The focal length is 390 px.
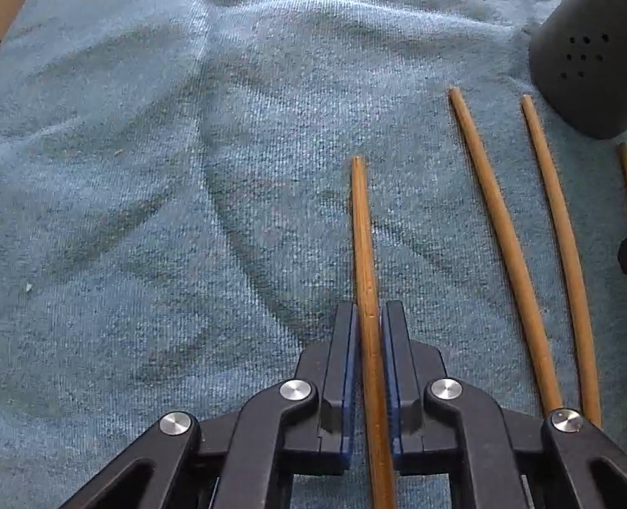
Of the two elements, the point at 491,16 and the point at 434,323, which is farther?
the point at 491,16

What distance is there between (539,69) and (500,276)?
10.9 cm

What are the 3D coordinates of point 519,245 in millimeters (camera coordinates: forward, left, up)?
(135, -78, 2)

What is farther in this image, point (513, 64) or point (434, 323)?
point (513, 64)

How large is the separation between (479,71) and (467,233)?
3.28 inches

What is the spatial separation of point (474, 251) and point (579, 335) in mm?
59

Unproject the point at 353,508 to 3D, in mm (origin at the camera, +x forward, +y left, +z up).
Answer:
(115, -10, -89)

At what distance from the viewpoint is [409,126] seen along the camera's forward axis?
14.7 centimetres

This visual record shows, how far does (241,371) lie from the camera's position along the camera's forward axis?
12.4 cm

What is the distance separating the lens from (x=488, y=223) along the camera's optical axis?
14.1cm

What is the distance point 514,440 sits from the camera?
2.54 inches

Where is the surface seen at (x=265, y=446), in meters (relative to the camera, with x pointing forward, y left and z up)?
(0.065, 0.010, -0.035)

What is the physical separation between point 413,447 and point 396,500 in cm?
7.0

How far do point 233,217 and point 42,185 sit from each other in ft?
0.28

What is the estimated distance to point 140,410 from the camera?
118 millimetres

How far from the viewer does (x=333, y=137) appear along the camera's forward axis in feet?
0.47

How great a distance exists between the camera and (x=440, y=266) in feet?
0.45

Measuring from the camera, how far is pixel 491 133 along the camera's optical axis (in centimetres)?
15.0

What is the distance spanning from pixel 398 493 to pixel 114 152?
6.44 inches

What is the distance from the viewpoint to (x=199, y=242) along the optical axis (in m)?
0.13

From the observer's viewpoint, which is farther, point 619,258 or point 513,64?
point 513,64
